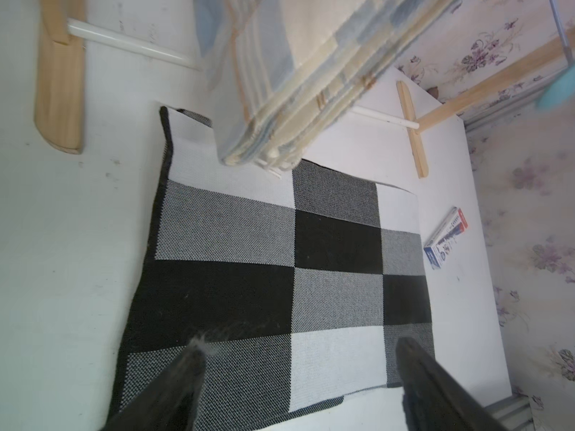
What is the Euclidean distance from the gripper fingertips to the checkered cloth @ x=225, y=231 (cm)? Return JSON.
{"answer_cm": 19.9}
